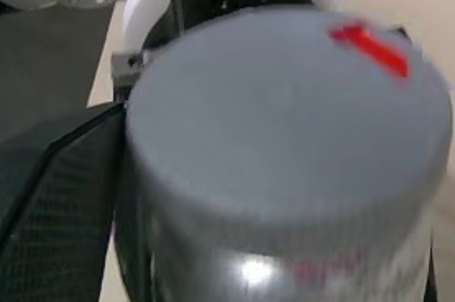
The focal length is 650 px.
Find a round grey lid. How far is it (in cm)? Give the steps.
Pixel: (289, 130)
Edge pixels: (128, 132), (450, 132)
Span in the image = 450 − 128 = 322 px
Real span ≈ 4.5 cm
Distance = focal length × real span / span in the image = 650 × 4.5 / 322 = 9.1 cm
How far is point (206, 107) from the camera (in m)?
0.094
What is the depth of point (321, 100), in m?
0.094
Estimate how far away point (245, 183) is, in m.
0.082
